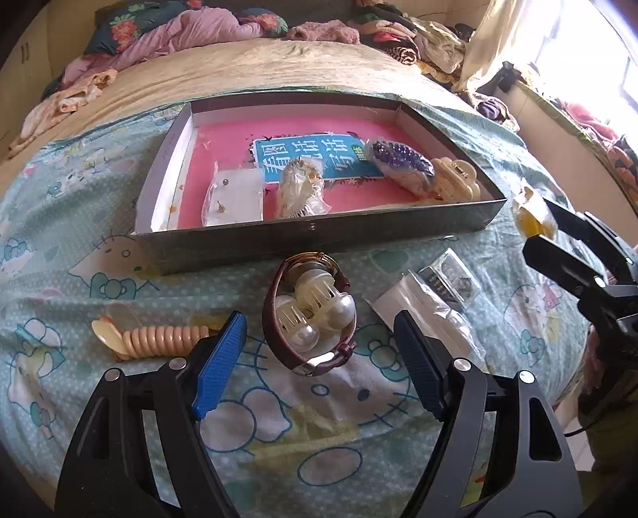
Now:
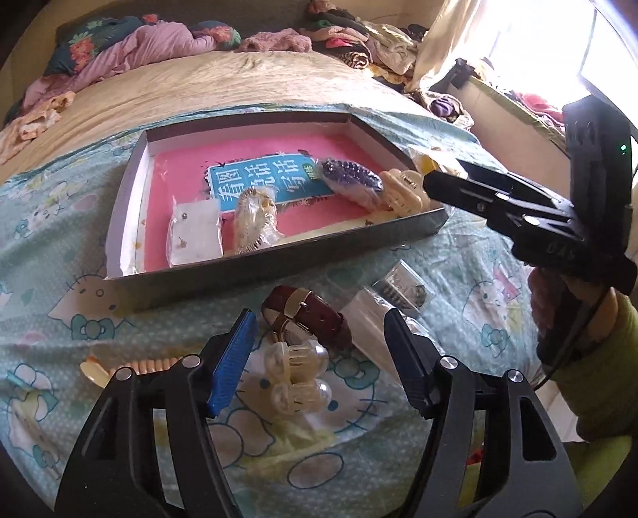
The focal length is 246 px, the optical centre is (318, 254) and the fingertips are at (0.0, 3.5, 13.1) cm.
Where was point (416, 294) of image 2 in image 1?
[463, 286]
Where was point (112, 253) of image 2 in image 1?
[143, 210]
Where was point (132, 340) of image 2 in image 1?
[153, 303]
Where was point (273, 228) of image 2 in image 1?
[319, 199]
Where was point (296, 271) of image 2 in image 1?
[339, 248]
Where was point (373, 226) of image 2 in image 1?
[424, 208]
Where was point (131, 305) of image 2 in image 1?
[158, 268]
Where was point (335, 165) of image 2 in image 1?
[386, 146]
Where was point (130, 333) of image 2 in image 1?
[153, 296]
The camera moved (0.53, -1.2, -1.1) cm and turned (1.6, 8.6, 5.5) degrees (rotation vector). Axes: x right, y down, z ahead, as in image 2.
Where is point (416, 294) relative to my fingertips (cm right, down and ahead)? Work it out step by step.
Same point in image 1: (463, 286)
Lens distortion: large, but it mostly cancels out here
With the camera's turn undone = (463, 286) rotated by (-1.6, -8.6, -5.5) degrees = (420, 279)
Disparity in y = 279 - 294 = -15 px
Pixels from centre = 279 - 254 = 25 px
Depth = (focal length * move down - pixels from centre * move ahead) / disparity = (246 * (-1.2) - 25 * (-1.1)) / (-15) = (-295.2 - (-27.5)) / (-15) = -267.7 / (-15) = 17.8 cm
Right of the camera: about 7.7 cm
Down from the camera: about 3.1 cm
From the fingertips = (right, down, depth) - fingertips = (7.7, 3.1, 17.8) - (0.0, 3.5, 13.1) = (7.7, -0.4, 4.7) cm
Is that point where the fingertips would close? no
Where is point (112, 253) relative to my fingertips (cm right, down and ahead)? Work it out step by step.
Same point in image 1: (143, 210)
Lens distortion: too large to triangulate
Depth by eye: about 11.9 cm
Right of the camera: about -13.5 cm
Down from the camera: about 0.0 cm
From the fingertips = (right, down, depth) - fingertips = (-13.5, 0.0, 11.9) - (0.0, 3.5, 13.1) = (-13.5, -3.5, -1.2) cm
Is that point where the fingertips would close? no
